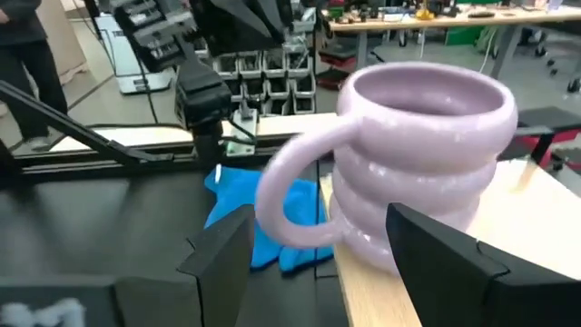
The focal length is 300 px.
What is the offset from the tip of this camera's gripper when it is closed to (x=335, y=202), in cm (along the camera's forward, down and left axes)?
(7.1, 0.5, -1.6)

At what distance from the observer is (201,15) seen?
8.60 inches

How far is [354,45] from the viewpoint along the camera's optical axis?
303.8cm

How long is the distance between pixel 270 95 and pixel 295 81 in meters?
0.204

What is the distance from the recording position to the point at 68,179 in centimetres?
51.4

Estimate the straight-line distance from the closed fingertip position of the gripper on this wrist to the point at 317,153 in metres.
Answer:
0.029

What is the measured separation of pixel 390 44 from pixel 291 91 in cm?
230.7

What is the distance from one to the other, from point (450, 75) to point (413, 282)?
126 mm

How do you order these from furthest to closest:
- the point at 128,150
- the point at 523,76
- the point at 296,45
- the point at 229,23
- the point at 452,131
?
the point at 523,76 > the point at 296,45 > the point at 128,150 > the point at 229,23 > the point at 452,131

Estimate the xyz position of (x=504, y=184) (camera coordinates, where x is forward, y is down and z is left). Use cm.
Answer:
(23.0, 1.7, -16.9)

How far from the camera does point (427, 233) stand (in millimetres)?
75

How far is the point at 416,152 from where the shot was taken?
0.384 ft

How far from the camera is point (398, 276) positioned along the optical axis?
169mm

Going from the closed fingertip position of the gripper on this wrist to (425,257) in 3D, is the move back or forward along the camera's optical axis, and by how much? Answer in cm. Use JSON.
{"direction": "back", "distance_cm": 3.3}

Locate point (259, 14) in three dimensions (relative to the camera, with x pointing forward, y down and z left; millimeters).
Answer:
(198, -102, 22)

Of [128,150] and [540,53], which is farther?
[540,53]

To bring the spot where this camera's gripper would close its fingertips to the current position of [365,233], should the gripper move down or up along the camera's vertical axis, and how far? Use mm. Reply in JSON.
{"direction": "down", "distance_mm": 20}

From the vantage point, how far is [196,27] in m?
0.231

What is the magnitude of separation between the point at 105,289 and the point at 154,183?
505 millimetres

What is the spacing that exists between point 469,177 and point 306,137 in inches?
2.92

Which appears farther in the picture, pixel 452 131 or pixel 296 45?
pixel 296 45

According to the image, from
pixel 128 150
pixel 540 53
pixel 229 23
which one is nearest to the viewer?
pixel 229 23

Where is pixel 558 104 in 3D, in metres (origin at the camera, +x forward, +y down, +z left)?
(2.485, -0.508, -2.301)

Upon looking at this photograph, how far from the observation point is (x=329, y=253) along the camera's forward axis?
0.353 m

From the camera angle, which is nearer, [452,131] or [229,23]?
[452,131]

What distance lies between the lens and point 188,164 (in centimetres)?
51.9

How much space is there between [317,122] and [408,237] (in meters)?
0.549
